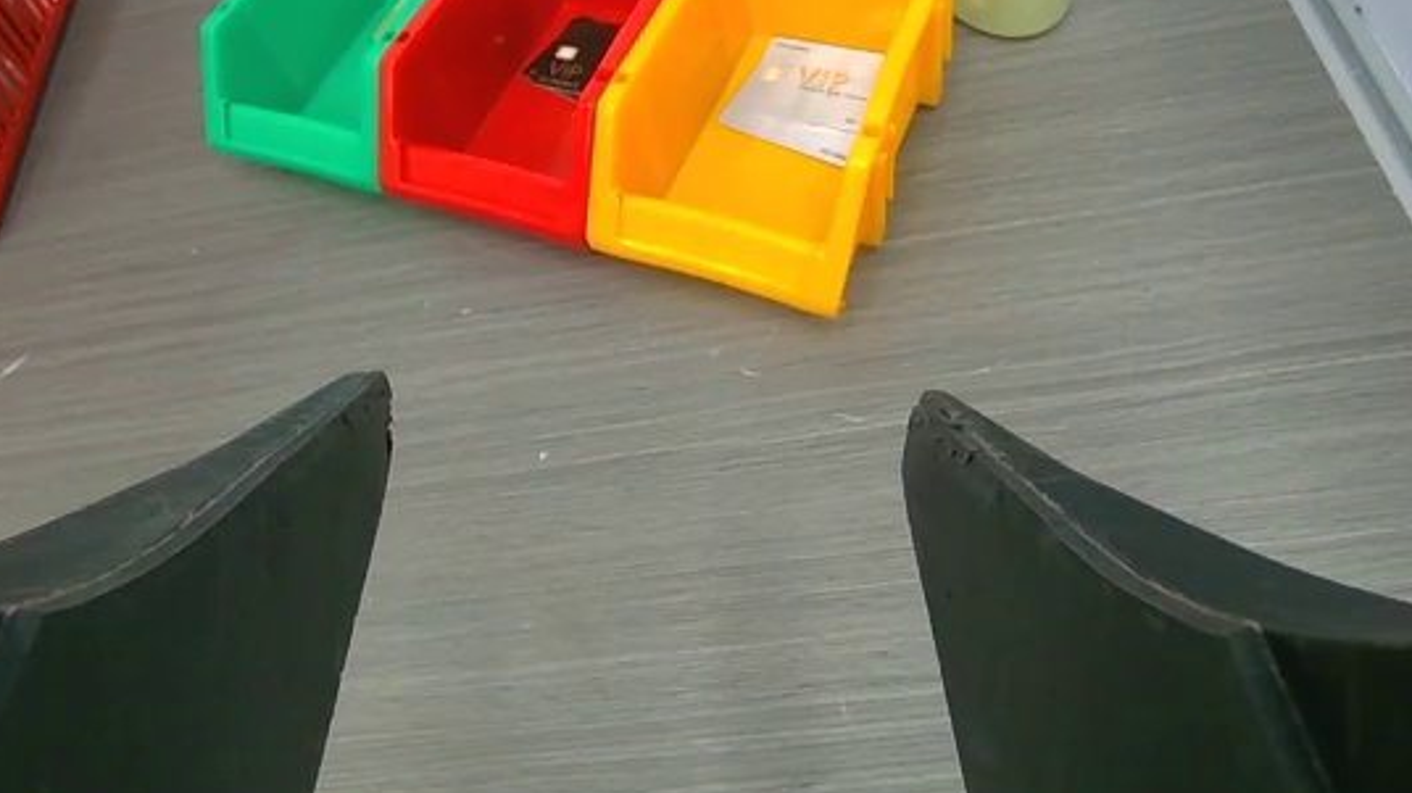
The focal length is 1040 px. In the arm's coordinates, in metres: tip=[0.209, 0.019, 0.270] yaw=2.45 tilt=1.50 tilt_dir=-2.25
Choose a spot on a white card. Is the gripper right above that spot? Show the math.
White card: at (804, 96)
Spot straight below the gripper: (818, 756)
Error right in the picture ≈ 0.020 m
Error up in the picture ≈ 0.299 m
Picture right, in the arm's axes = (cos(yaw), sin(yaw)) = (cos(2.45), sin(2.45)) = (-0.770, 0.638)
Picture up, in the arm's axes = (-sin(yaw), cos(yaw)) = (-0.638, -0.770)
Move = error right × picture right + error up × picture up = 0.020 × (-0.770, 0.638) + 0.299 × (-0.638, -0.770) = (-0.206, -0.217) m
New position = tip + move = (0.209, 0.019) + (-0.206, -0.217) = (0.003, -0.198) m
Length of the move = √((-0.206)² + (-0.217)²) = 0.299 m
Lined up (within 0.02 m)? 0.299 ≥ 0.02, so no
